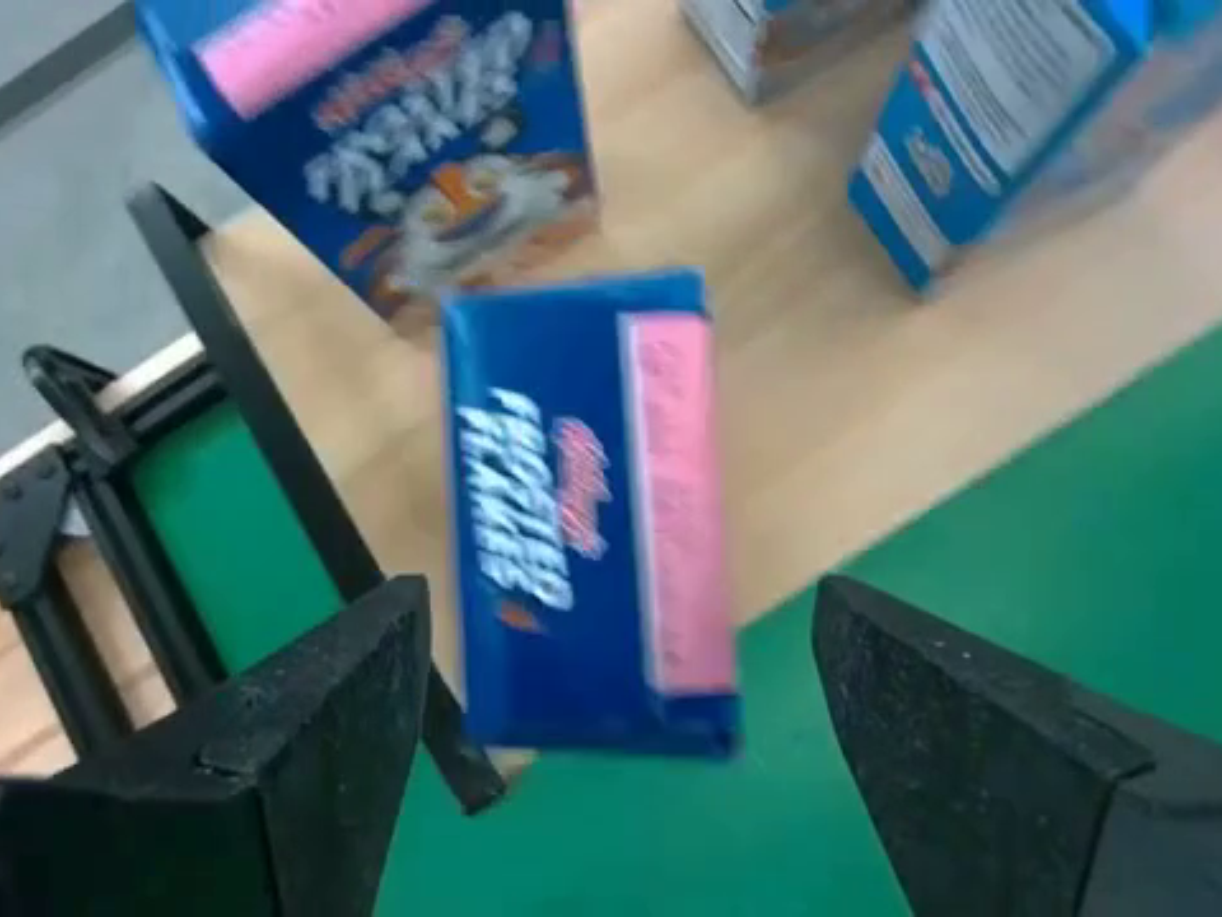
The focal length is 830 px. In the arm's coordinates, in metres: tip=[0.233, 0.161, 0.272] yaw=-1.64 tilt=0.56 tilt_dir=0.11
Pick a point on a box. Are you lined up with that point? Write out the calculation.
Box: at (380, 110)
Going straight down, the gripper lands at: (627, 611)
Error right in the image: about -0.044 m
Error up in the image: about 0.092 m
Image right, in the arm's axes = (cos(yaw), sin(yaw)) = (cos(-1.64), sin(-1.64)) = (-0.069, -0.998)
Image up, in the arm's axes = (-sin(yaw), cos(yaw)) = (0.998, -0.069)
Move = error right * image right + error up * image up = -0.044 * (-0.069, -0.998) + 0.092 * (0.998, -0.069) = (0.095, 0.038) m
New position = tip + move = (0.233, 0.161) + (0.095, 0.038) = (0.328, 0.199) m
Length of the move = sqrt(0.095^2 + 0.038^2) = 0.102 m
Lined up (within 0.02 m)? 0.102 >= 0.02, so no
